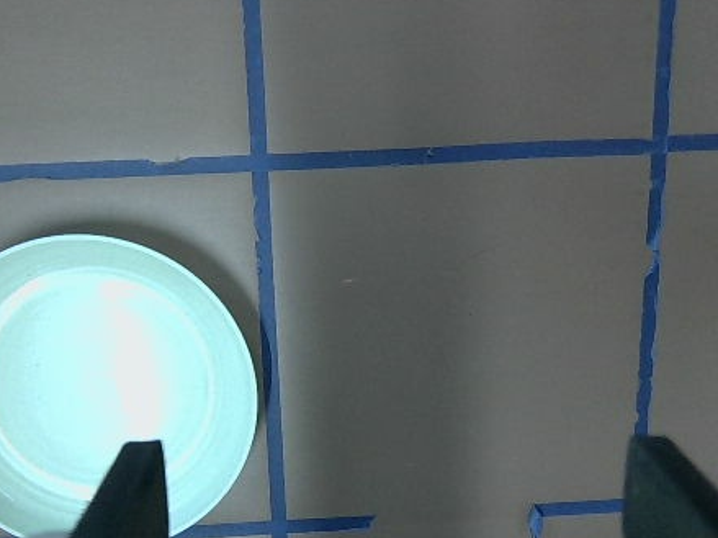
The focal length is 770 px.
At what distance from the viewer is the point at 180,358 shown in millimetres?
468

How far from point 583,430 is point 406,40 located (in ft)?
0.90

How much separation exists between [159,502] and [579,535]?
44.5 centimetres

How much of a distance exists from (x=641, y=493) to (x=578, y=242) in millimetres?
353

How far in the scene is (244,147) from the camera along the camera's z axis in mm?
451

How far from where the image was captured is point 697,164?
0.47 metres

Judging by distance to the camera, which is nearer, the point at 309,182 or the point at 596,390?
the point at 309,182

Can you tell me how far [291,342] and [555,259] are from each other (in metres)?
0.17

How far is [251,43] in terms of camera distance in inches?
17.29

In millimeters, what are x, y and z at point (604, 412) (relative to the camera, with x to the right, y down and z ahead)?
(160, 94, 501)

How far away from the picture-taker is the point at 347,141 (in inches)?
17.88

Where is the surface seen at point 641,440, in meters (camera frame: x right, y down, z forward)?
(0.053, 0.032, 0.144)

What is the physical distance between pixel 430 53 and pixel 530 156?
0.282ft

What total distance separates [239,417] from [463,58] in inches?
10.02

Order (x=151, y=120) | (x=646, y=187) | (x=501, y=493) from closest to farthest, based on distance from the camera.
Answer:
(x=151, y=120) → (x=646, y=187) → (x=501, y=493)

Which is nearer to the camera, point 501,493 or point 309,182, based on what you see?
point 309,182

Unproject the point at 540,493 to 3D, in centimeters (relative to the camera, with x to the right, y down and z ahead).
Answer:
(12.1, 14.9, 51.0)

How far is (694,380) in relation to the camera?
1.646 ft

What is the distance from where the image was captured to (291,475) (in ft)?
1.62

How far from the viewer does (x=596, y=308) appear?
486 millimetres

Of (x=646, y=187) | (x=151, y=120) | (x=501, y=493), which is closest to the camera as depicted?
(x=151, y=120)

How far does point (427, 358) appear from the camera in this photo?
0.48 meters

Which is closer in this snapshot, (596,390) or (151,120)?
(151,120)
